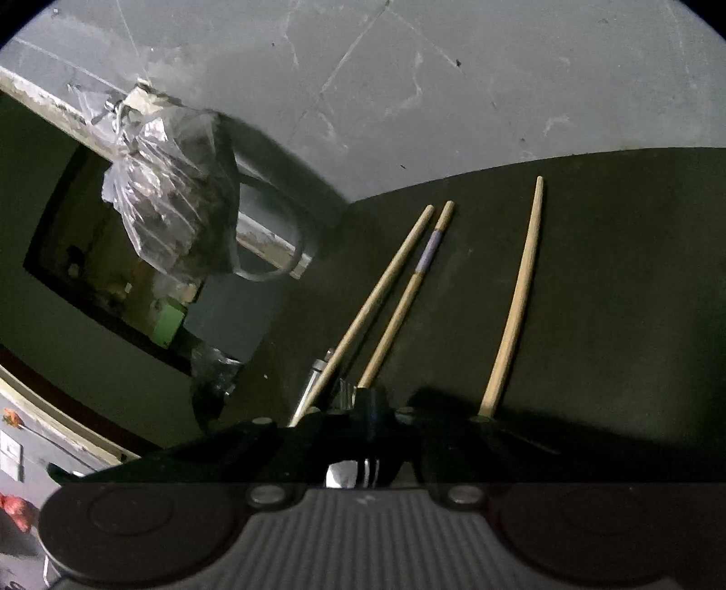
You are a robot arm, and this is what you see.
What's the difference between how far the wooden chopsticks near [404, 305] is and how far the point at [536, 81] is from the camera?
0.098 m.
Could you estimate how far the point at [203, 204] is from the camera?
0.405 m.
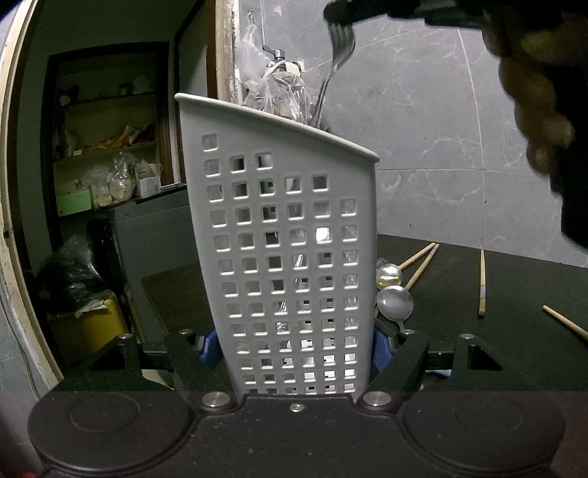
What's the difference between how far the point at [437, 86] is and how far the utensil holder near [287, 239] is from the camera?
0.315 m.
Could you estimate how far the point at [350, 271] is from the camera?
0.091 m.
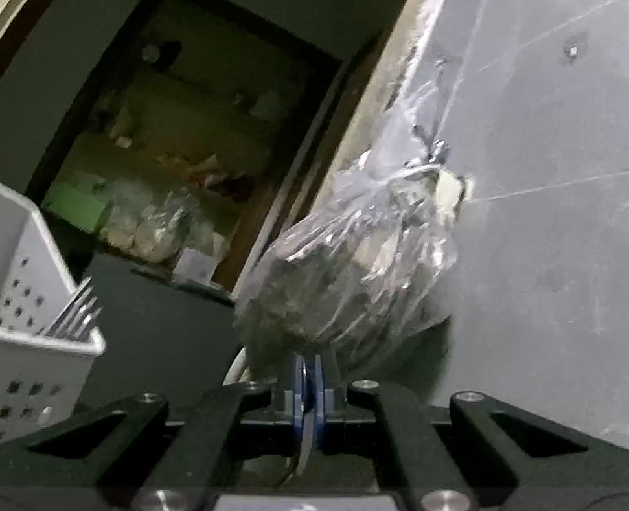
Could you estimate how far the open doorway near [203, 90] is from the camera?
1.998 m.
